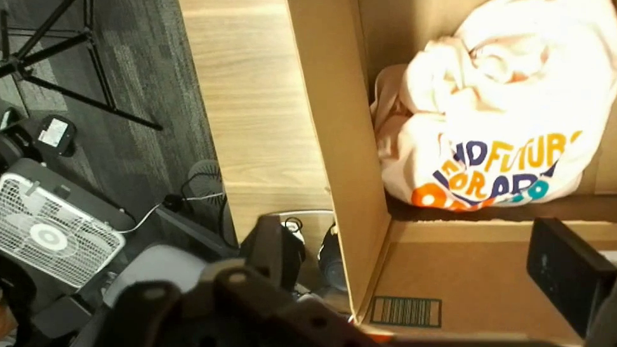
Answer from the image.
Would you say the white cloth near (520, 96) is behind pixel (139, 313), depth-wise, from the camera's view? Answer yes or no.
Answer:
Yes
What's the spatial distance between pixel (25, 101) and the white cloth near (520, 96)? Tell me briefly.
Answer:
Estimated: 1938 millimeters.
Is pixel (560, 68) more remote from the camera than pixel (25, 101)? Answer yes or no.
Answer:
No
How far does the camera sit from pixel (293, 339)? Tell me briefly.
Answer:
87 millimeters, roughly.
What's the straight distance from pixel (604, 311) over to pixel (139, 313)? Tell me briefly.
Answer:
Approximately 97 millimeters.
